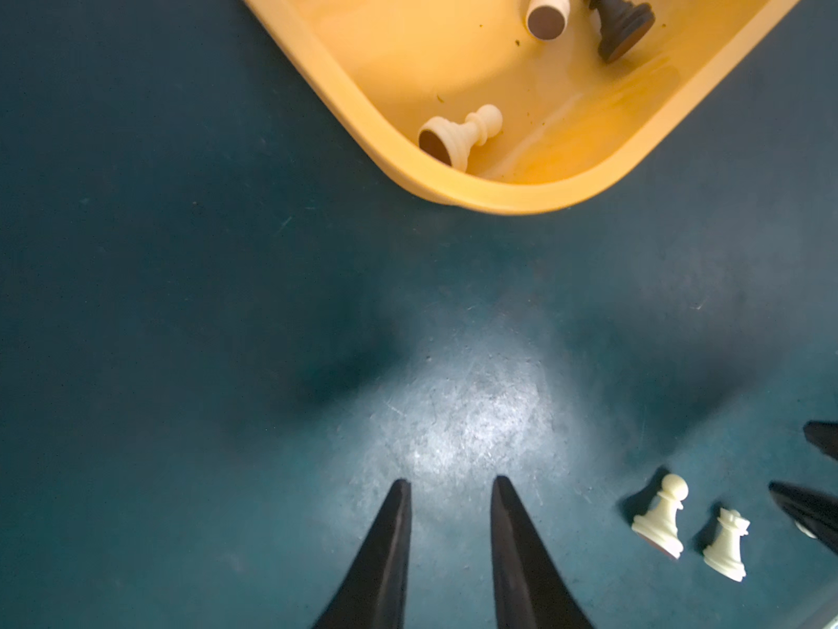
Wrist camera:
- What move in the plane perpendicular to the gripper's axis makes the tool tip face the pawn near (449, 138) head-on? I need it in cm. Number only. Positive means right and down.
= 0.0, -8.2
- Would moving the gripper 10 centimetres in its pointing direction leave it still before the pawn near (449, 138)? Return a boolean.
= false
